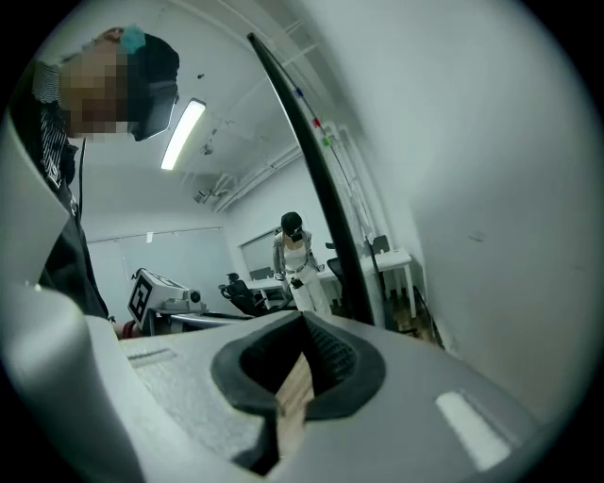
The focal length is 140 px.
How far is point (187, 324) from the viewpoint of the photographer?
0.390ft

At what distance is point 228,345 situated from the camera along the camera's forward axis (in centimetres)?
5.3

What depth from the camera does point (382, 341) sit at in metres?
0.058

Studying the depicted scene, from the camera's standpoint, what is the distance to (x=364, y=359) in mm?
48

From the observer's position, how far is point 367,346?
5.7 centimetres

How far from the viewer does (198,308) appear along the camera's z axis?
0.178 m

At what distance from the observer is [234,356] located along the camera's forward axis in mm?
47

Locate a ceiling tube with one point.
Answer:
(184, 134)

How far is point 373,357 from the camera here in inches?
1.91
